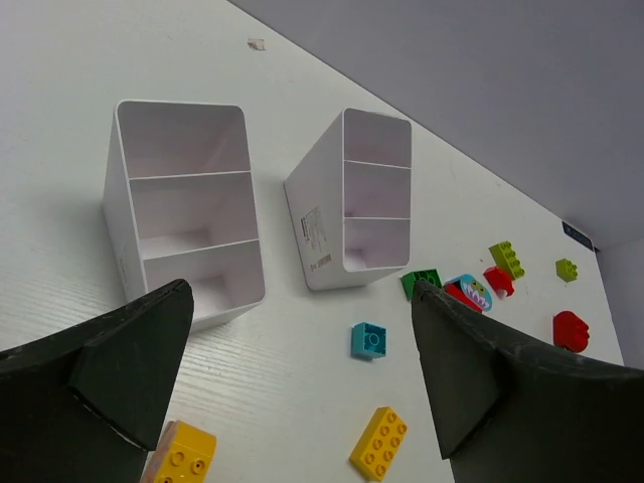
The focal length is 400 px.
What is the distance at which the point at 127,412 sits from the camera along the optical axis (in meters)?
0.100

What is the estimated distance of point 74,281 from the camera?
0.324 metres

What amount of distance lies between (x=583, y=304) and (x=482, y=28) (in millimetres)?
541

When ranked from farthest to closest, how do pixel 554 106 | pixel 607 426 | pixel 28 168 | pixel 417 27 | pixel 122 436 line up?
pixel 554 106 → pixel 417 27 → pixel 28 168 → pixel 122 436 → pixel 607 426

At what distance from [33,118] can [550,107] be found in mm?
696

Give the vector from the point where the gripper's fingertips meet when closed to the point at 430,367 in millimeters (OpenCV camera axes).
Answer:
(42, 22, -25)

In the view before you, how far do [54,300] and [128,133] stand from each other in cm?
14.7

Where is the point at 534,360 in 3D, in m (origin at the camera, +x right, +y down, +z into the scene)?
(0.041, 0.021, 0.073)

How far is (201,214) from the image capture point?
35.7 centimetres

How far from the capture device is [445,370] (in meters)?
0.109

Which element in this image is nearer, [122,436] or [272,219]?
[122,436]

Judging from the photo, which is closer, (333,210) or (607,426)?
(607,426)

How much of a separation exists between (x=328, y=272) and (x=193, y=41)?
13.35 inches

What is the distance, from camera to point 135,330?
103mm

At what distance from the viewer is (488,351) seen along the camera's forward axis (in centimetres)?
8.2

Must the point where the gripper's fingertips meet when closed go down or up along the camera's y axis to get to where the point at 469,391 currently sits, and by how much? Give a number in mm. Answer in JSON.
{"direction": "down", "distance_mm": 18}

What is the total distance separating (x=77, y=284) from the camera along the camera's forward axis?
32.4 cm

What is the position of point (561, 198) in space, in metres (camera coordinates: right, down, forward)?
(0.502, -0.094, 0.794)

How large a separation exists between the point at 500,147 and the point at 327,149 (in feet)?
1.491

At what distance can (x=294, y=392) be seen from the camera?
38.5 cm

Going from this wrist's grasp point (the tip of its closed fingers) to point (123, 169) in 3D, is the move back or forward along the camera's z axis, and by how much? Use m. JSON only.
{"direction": "forward", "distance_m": 0.110}

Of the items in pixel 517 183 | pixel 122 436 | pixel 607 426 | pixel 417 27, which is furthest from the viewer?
pixel 517 183

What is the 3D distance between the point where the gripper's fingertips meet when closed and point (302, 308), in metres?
0.281

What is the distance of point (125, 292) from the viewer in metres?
0.335

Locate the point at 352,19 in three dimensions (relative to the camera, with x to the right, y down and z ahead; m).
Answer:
(0.054, -0.319, 0.554)

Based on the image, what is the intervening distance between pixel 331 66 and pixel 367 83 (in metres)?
0.064

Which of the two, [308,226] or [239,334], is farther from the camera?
[308,226]
